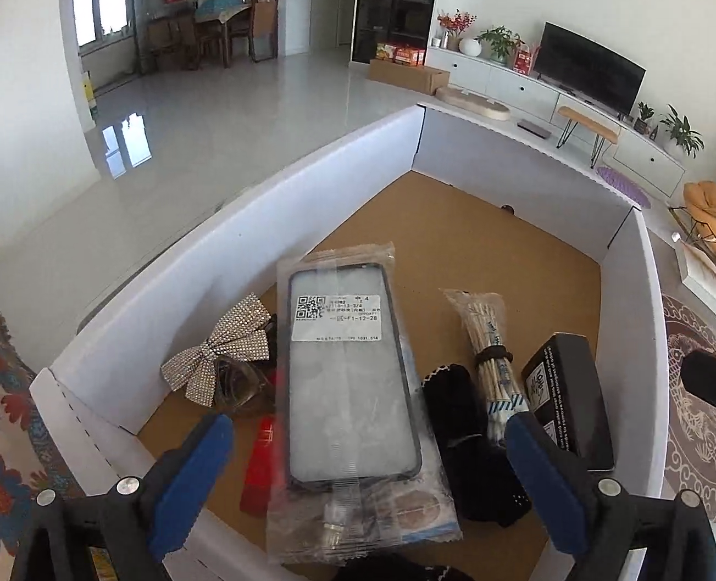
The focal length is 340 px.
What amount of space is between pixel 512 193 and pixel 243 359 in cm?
37.4

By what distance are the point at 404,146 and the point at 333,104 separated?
85.46 inches

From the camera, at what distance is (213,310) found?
23.4cm

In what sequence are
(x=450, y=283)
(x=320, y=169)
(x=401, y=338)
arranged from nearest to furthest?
1. (x=401, y=338)
2. (x=320, y=169)
3. (x=450, y=283)

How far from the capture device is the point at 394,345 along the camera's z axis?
0.213 metres

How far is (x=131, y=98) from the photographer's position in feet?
8.839

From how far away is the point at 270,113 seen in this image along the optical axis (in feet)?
6.739

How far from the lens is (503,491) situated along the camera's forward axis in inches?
6.33

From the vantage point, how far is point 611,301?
0.292 metres

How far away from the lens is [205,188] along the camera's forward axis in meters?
1.430

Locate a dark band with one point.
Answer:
(489, 356)

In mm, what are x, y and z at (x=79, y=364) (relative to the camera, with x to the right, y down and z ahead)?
(-156, 37, 138)

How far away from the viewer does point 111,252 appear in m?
1.124

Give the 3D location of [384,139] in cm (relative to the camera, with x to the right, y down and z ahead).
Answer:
(2.8, -16.5, 34.1)

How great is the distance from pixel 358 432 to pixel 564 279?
0.308m

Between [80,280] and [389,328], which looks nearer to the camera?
[389,328]

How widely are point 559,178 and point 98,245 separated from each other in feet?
5.214

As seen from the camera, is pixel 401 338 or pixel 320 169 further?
pixel 320 169
